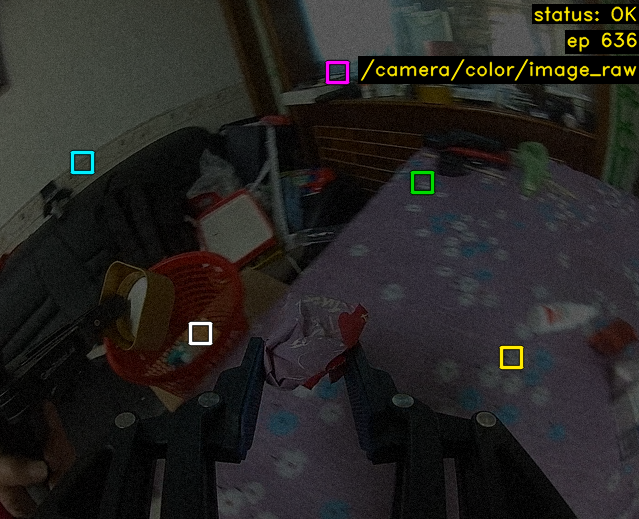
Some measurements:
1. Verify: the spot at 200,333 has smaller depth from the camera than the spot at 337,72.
yes
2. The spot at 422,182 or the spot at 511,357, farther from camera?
spot at 422,182
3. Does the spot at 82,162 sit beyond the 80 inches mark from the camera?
no
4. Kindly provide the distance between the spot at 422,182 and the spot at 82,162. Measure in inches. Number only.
52.7
